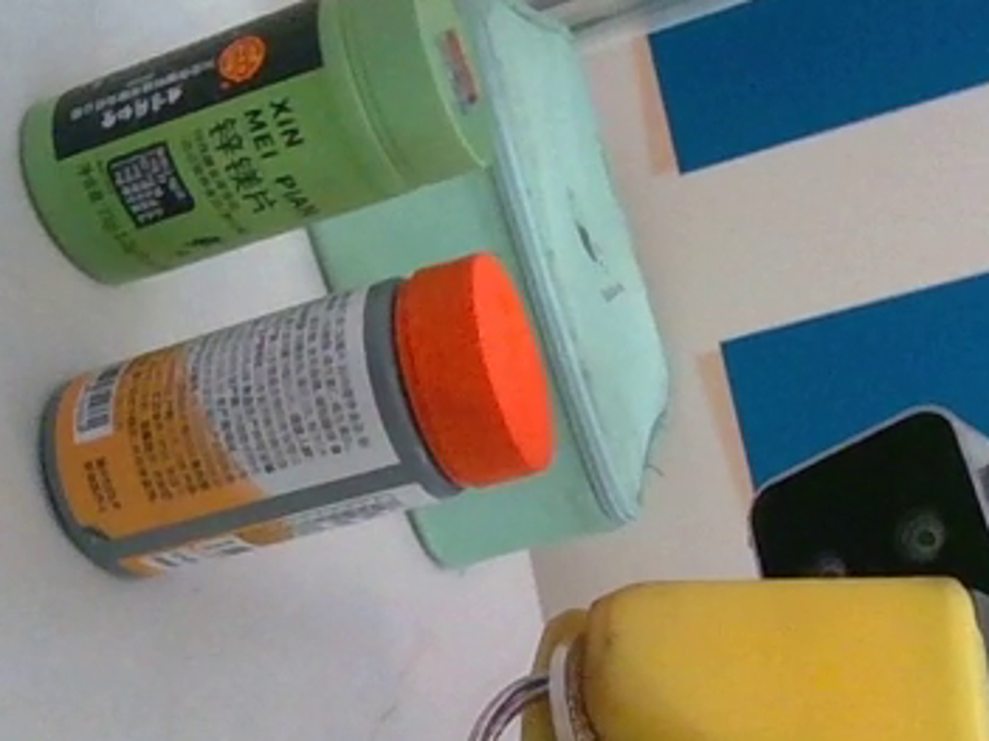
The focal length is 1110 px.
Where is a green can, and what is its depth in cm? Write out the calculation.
Pixel: (333, 102)
Endpoints: (35, 202), (471, 57)
Size in pixels = √((471 − 35)² + (202 − 57)²) = 459 px
Physical size ≈ 11.3 cm
Depth = focal length × physical size / size in pixels = 1110 × 11.3 / 459 = 27.3 cm
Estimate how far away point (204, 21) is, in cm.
38.9
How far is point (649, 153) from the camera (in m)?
0.71
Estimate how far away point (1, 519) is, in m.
0.24
